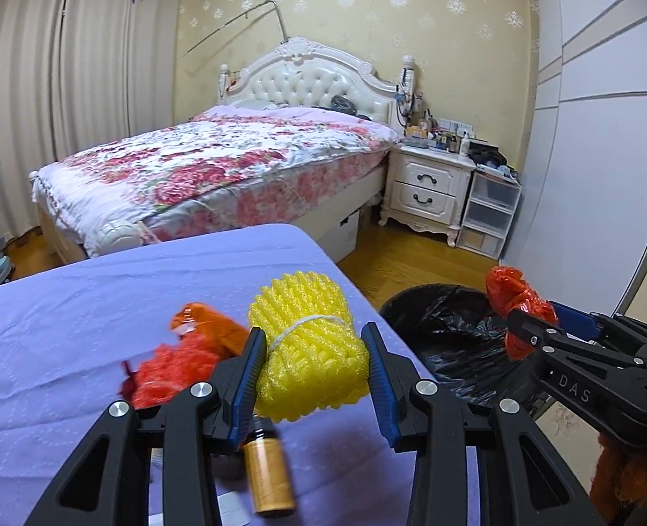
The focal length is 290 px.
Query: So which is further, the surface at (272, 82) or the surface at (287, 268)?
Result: The surface at (272, 82)
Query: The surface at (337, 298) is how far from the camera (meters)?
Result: 0.13 m
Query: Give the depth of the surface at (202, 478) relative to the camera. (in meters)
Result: 0.04 m
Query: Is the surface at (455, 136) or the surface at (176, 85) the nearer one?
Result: The surface at (455, 136)
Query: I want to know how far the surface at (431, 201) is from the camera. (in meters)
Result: 1.66 m
